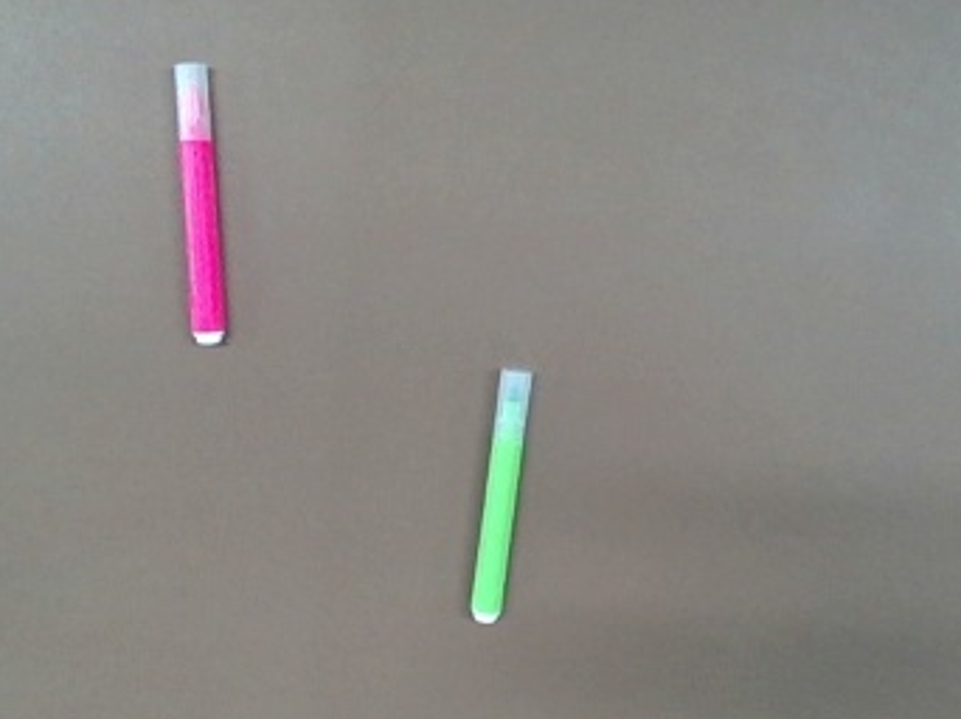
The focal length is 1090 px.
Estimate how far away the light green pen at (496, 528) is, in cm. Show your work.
Actual span: about 13.4 cm
Edges: (484, 622), (517, 369)
Apparent span = sqrt((517 - 484)^2 + (622 - 369)^2) = 255 px
Depth = focal length * actual span / apparent span = 1090 * 13.4 / 255 = 57.3 cm
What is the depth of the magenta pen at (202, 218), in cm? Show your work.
Actual span: about 13.3 cm
Edges: (192, 62), (210, 343)
Apparent span = sqrt((210 - 192)^2 + (343 - 62)^2) = 282 px
Depth = focal length * actual span / apparent span = 1090 * 13.3 / 282 = 51.4 cm
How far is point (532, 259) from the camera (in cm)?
53.8
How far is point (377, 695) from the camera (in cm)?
58.6
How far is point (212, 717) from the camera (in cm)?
58.9
